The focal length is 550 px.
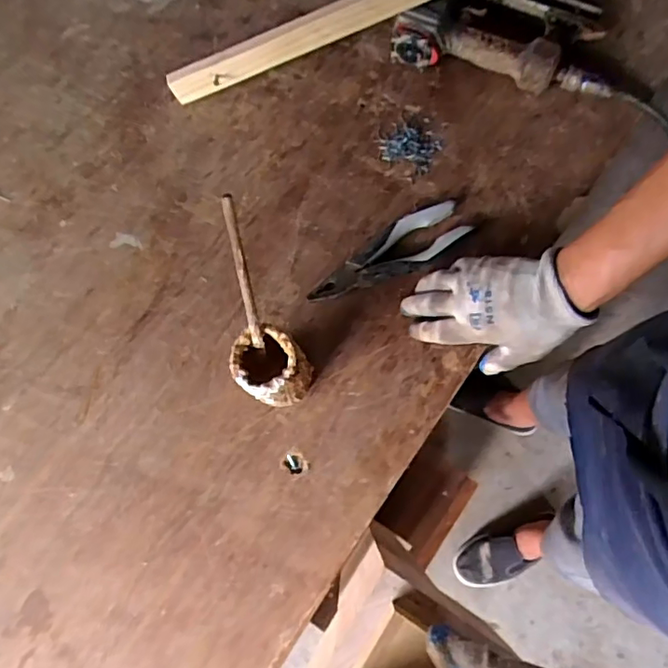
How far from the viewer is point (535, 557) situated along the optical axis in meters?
1.102

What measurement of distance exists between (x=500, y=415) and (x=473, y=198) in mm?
645

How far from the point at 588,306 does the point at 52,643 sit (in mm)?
584

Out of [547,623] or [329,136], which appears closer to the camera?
[329,136]

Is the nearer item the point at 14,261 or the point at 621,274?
the point at 621,274

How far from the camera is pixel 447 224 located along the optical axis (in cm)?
62.1

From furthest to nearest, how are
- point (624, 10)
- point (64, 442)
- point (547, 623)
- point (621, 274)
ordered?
point (547, 623), point (624, 10), point (64, 442), point (621, 274)

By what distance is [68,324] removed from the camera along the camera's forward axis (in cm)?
61.7

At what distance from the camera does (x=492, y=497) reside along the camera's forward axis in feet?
3.957

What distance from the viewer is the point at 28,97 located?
668 millimetres

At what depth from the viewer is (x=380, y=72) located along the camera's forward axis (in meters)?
0.655

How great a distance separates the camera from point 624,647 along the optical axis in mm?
1116

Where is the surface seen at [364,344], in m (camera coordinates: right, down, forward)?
(0.034, 0.011, 0.595)

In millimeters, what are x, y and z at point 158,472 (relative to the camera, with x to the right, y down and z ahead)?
(-178, 142, 577)

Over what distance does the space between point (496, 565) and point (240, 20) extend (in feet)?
3.524

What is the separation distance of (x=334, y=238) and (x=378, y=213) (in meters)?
0.057

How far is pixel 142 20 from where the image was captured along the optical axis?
697mm

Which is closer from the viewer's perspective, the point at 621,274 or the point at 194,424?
the point at 621,274

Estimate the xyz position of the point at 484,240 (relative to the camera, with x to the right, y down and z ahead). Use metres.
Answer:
(0.168, -0.103, 0.607)

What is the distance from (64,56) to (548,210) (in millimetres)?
595

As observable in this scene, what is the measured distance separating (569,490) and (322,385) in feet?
2.847

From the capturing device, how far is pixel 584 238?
0.459 m

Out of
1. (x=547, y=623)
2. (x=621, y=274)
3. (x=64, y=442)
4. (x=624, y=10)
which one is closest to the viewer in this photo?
(x=621, y=274)
